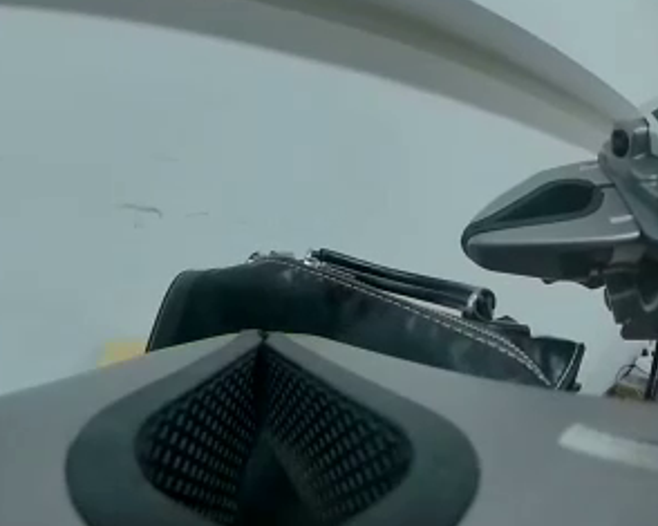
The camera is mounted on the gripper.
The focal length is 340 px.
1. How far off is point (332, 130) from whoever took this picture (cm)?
61.6
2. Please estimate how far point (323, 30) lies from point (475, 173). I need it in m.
0.506
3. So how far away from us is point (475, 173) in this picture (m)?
0.811
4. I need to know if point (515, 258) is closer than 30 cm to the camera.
yes
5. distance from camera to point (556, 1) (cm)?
64.8
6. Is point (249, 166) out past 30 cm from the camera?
yes
